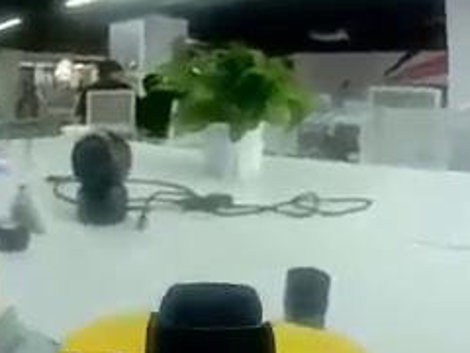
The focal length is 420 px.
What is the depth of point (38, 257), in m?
0.44
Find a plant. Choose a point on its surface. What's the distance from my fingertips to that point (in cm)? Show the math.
Where the fingertips would meet: pixel (263, 288), depth ≈ 12.8 cm
Plant: pixel (234, 87), depth ≈ 89.0 cm
Ahead = object depth - fingertip depth = 89.0 - 12.8 = 76.2 cm
Right of the fingertips ≈ 0.0 cm
Down from the fingertips ≈ -12.3 cm
Distance = sqrt(ahead^2 + right^2 + down^2) = sqrt(76.2^2 + 0.0^2 + (-12.3)^2) = 77.2 cm
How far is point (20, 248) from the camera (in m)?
0.45
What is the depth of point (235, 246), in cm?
51.1
